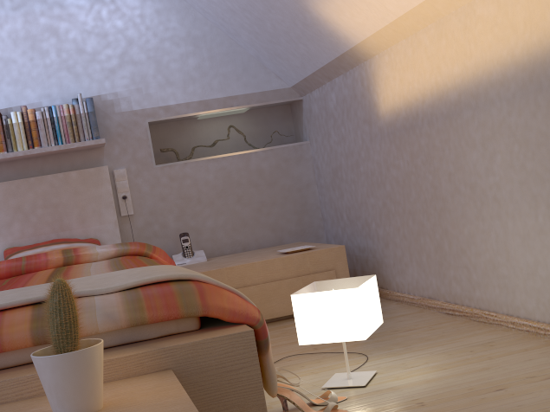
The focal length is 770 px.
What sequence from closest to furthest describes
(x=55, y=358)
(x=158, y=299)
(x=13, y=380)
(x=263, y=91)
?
(x=55, y=358)
(x=13, y=380)
(x=158, y=299)
(x=263, y=91)

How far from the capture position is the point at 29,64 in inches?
181

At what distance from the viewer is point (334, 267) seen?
406 cm

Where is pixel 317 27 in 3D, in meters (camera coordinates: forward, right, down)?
(3.96, 0.21, -0.90)

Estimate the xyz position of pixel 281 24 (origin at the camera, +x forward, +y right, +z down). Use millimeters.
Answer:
(4209, 34, -974)

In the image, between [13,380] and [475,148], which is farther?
[475,148]

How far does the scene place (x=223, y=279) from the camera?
3.91 metres

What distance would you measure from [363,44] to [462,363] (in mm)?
1803

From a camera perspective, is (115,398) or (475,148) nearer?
(115,398)

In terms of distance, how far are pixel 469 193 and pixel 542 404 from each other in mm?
1255

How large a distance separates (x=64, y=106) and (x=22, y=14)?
657 mm

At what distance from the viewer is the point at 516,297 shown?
2.93m

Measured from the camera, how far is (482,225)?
3090mm

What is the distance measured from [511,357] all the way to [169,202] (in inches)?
106

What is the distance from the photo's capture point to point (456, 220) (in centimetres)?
330

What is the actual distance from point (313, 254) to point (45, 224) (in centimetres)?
164

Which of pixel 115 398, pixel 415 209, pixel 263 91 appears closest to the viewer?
pixel 115 398

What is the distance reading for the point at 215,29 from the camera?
4.89m

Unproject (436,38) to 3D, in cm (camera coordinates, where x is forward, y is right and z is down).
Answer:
(322, 65, -68)

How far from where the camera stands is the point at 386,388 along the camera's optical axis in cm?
242

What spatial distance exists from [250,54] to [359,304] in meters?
2.85

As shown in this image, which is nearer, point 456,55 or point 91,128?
point 456,55

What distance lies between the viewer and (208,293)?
191cm
